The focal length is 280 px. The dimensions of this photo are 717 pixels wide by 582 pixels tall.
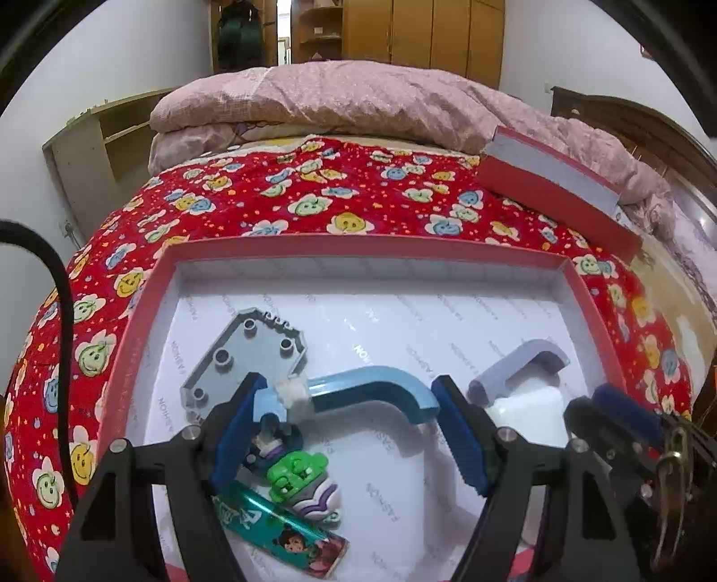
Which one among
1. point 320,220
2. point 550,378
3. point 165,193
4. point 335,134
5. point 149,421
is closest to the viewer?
point 149,421

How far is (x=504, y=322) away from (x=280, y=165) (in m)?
0.341

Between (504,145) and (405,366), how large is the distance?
18.88 inches

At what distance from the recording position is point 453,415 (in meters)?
0.090

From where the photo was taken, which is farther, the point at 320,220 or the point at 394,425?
the point at 320,220

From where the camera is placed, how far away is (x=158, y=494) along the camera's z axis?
88 mm

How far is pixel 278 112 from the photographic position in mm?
490

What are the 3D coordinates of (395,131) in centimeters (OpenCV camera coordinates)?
(11.1, -39.8, 52.8)

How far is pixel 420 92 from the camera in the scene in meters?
0.501

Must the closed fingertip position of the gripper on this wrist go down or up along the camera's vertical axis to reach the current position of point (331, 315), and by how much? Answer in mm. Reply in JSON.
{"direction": "up", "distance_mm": 29}

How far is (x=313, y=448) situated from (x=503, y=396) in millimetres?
95

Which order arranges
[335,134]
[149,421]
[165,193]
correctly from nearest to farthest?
[149,421] < [165,193] < [335,134]

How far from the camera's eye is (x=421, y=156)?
1.332ft

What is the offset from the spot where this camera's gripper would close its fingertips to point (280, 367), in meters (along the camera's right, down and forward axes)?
(-0.033, -0.004, 0.001)

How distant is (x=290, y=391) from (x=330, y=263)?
85 millimetres

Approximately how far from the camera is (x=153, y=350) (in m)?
0.127

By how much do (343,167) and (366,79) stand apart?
404 millimetres

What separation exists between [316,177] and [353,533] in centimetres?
32.0

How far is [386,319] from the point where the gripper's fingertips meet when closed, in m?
0.044

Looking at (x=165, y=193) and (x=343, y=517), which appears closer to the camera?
(x=343, y=517)

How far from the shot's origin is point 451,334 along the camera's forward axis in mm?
154

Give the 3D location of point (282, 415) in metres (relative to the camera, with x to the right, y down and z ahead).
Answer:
(-0.024, 0.041, 0.095)

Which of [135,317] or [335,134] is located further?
[335,134]

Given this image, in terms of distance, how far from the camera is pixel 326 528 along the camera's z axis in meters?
0.091

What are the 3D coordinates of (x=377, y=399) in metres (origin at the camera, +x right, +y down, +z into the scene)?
(0.013, 0.040, 0.111)

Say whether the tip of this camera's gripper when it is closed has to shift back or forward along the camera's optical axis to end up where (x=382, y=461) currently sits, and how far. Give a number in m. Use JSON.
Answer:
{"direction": "back", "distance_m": 0.019}

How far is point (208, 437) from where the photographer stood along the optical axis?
71mm
